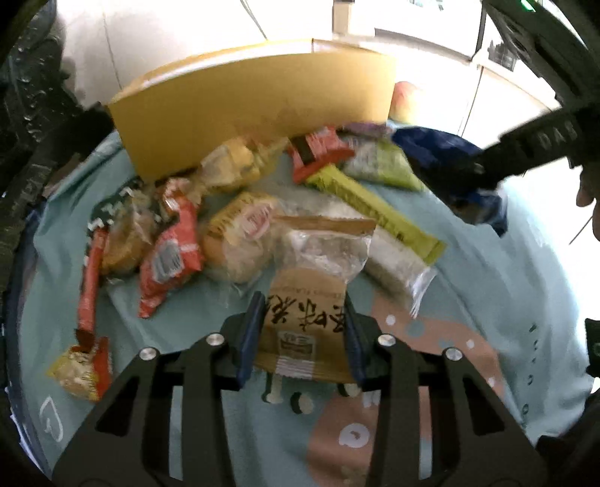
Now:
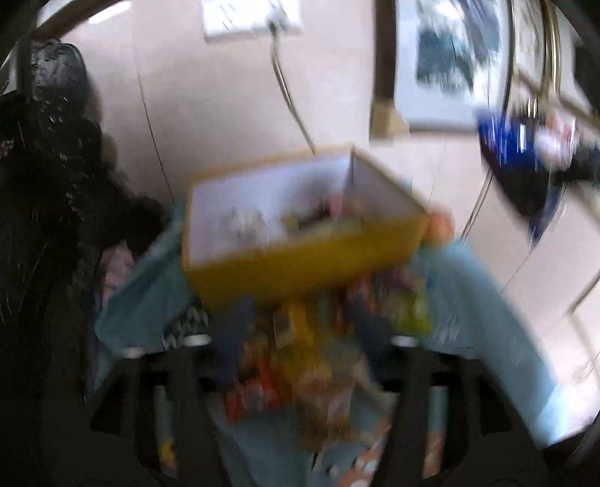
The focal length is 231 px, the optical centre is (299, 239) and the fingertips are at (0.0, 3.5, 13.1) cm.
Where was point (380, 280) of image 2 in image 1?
[349, 134]
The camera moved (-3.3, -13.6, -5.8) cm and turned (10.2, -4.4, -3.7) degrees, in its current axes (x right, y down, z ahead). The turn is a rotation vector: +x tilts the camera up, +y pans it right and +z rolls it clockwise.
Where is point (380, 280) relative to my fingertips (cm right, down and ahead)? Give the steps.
Same point in image 1: (349, 134)
Lens distortion: too large to triangulate
Estimated depth ≈ 31.7 cm
Right of the camera ≈ 11.7 cm
Down from the camera ≈ 6.0 cm
From the fingertips = (right, down, depth) − fingertips = (11.7, 6.0, 31.7) − (0.0, 3.5, 13.1) = (11.7, 2.5, 18.6) cm
Between the fingers? no
